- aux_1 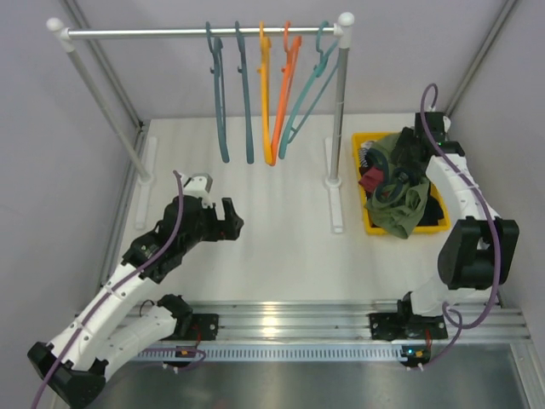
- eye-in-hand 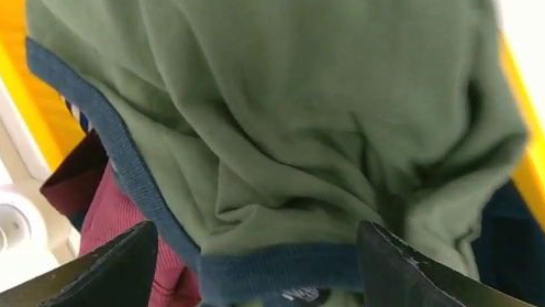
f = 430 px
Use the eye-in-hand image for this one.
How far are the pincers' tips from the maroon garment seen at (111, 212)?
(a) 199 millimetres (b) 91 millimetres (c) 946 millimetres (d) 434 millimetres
b

